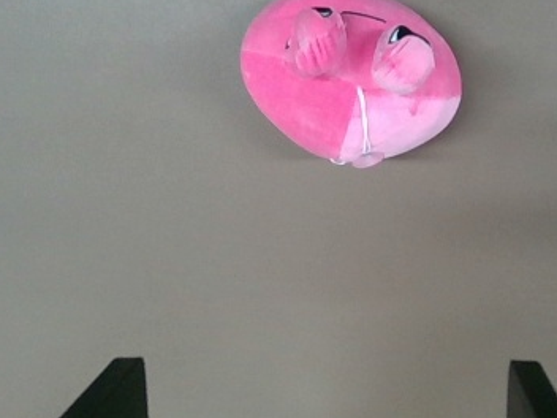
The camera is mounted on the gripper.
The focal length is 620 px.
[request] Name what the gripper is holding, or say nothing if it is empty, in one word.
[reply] Nothing
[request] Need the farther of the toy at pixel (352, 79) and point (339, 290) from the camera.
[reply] point (339, 290)
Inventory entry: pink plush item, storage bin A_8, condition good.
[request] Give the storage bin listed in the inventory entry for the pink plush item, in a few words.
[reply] Bin A_8
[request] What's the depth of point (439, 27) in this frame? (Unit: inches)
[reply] 22
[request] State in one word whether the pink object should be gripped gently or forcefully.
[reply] Gently
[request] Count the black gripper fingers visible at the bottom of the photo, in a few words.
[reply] Two fingers
